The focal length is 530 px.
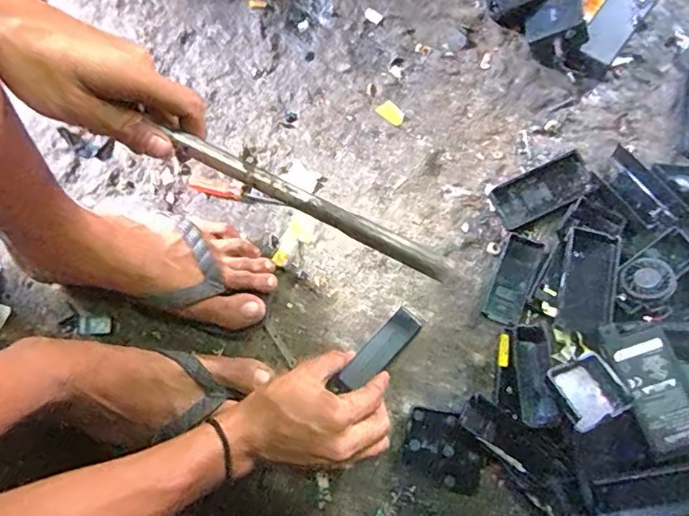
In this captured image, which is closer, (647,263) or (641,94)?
(647,263)

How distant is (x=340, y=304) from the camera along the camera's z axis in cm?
52.6

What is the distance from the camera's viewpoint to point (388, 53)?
591 millimetres

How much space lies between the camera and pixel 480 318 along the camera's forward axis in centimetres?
51.8

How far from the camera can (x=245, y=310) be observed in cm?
47.8

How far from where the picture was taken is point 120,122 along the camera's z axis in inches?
13.78

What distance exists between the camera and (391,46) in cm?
59.4

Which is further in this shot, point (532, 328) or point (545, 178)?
point (545, 178)

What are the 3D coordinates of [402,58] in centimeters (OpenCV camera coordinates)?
(6.4, -22.1, 58.9)

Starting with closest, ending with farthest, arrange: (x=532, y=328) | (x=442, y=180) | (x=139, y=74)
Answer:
(x=139, y=74), (x=532, y=328), (x=442, y=180)

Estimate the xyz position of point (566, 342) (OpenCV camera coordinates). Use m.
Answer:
(0.211, 0.081, 0.498)

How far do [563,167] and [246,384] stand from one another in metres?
0.388

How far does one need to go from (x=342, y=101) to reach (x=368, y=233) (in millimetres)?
264

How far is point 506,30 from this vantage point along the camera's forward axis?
0.595 m

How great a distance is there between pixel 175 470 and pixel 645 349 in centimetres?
38.6

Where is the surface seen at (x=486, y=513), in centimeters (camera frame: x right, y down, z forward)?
(13.1, 23.5, 47.8)

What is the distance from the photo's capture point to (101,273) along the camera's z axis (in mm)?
450

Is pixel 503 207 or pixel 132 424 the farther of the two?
pixel 503 207

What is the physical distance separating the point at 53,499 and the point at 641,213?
551mm

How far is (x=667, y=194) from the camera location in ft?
1.739

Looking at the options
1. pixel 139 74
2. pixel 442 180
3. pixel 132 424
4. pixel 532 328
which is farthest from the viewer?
pixel 442 180

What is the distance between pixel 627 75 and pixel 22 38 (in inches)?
22.59

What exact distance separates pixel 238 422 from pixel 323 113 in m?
0.334
